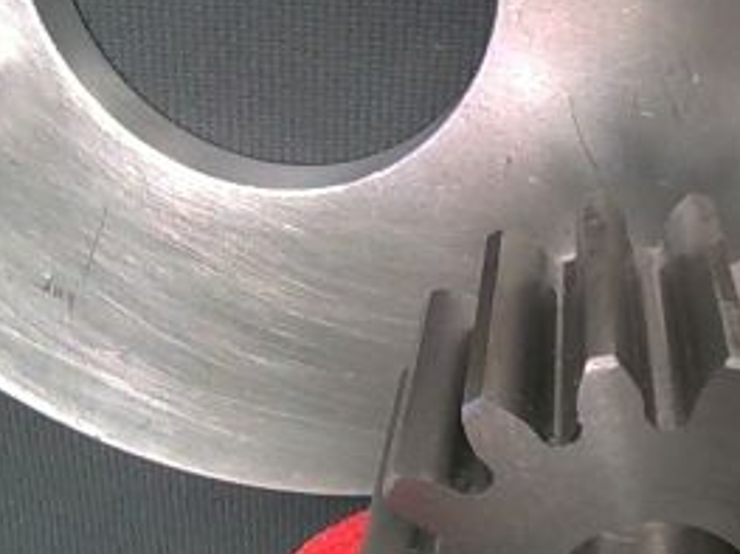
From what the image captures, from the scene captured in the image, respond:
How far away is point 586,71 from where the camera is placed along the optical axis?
111 millimetres

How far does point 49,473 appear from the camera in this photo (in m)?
0.162

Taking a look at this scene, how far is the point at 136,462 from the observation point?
0.156 m

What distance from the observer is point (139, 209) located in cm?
13.1

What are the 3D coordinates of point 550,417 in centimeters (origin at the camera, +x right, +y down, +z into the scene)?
(1.3, 1.0, 7.4)

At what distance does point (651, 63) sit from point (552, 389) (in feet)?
0.152

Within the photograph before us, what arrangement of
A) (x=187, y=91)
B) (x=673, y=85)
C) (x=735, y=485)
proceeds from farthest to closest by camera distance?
(x=187, y=91), (x=673, y=85), (x=735, y=485)

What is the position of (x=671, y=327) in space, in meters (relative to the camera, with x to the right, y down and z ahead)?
(0.022, 0.004, 0.077)

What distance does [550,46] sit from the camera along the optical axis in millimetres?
110

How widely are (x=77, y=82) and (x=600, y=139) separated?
58 mm

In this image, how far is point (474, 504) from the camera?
0.245 feet

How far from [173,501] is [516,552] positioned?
9.2 centimetres

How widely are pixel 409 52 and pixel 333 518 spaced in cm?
6.8

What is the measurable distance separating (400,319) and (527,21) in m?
0.039

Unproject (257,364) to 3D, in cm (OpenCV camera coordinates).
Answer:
(-1.3, 1.1, 13.7)

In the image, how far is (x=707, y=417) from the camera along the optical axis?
0.069 m

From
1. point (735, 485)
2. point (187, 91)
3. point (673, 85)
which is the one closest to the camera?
point (735, 485)

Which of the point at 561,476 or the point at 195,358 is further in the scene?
the point at 195,358

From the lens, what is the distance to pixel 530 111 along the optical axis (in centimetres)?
11.4

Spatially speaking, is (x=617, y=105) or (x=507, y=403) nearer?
(x=507, y=403)

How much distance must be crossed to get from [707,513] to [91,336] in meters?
0.090

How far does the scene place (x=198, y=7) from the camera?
124 mm
